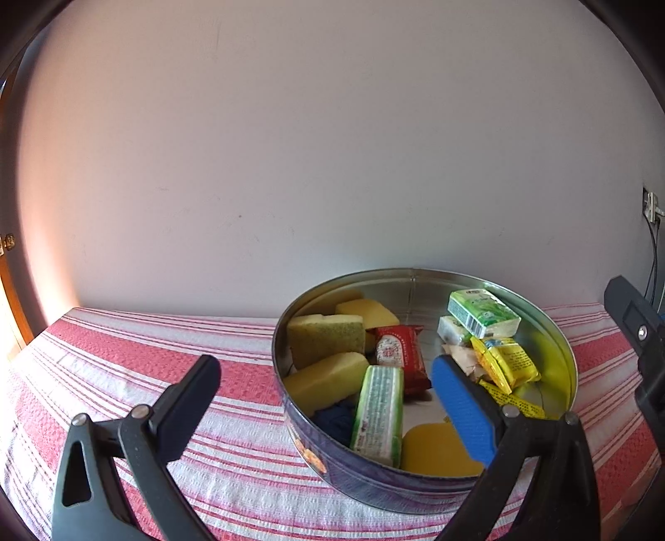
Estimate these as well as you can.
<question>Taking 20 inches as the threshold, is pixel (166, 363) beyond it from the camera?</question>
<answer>No.</answer>
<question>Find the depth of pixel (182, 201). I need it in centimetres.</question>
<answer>Around 23.4 centimetres.</answer>
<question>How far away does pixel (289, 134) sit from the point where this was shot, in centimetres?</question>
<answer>The camera is 21.0 centimetres from pixel (289, 134).</answer>
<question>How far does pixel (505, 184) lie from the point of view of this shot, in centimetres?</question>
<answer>The camera is 22.0 centimetres from pixel (505, 184).</answer>
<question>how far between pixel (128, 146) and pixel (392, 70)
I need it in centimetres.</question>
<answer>Close to 30.8 centimetres.</answer>
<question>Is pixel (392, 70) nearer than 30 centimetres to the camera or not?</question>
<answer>Yes.</answer>
